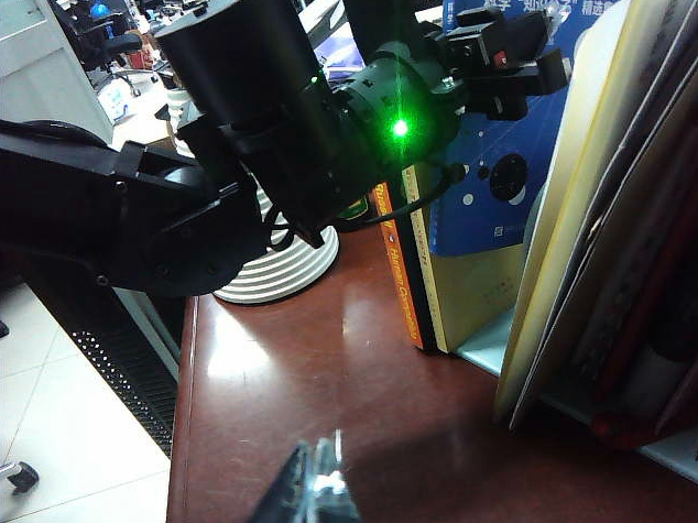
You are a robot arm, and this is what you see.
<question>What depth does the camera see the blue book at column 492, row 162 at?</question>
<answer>12.8 in</answer>
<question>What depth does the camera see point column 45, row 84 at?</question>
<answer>76.3 in</answer>
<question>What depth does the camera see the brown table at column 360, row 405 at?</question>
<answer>16.9 in</answer>
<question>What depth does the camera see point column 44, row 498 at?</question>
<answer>52.3 in</answer>
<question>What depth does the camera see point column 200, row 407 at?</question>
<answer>18.5 in</answer>
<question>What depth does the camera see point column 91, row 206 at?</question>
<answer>8.9 in</answer>
